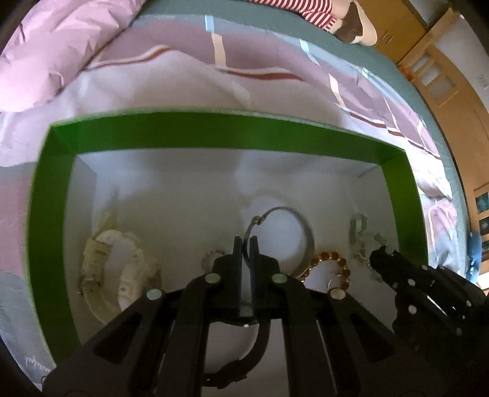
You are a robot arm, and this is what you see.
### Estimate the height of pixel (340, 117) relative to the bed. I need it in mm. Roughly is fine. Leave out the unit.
15

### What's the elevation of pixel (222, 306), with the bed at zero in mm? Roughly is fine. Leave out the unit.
62

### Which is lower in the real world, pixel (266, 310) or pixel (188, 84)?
pixel (188, 84)

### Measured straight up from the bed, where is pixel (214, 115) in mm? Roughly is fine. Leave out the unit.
68

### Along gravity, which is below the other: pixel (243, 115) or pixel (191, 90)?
pixel (191, 90)

